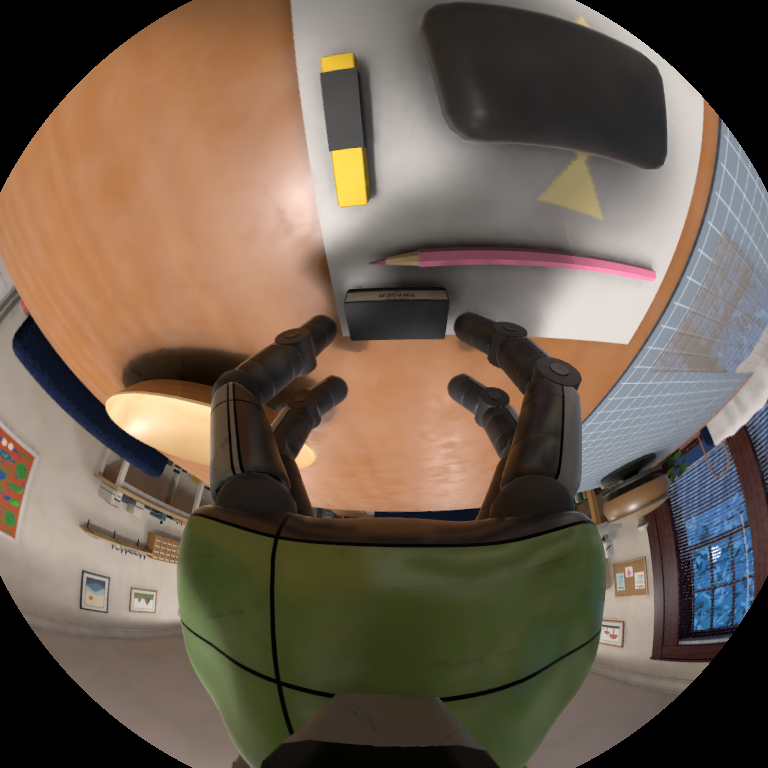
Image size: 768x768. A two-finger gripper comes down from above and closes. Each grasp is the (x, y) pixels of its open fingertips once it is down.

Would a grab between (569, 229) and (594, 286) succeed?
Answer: No

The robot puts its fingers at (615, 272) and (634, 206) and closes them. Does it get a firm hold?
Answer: No

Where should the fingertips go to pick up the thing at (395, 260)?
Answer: [[577, 280], [586, 238]]

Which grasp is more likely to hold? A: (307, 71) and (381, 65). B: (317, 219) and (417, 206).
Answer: A

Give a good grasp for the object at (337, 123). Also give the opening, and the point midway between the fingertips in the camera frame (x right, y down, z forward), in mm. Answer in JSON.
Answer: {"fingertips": [[290, 117], [406, 98]], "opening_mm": 44, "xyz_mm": [-14, -102, 54]}

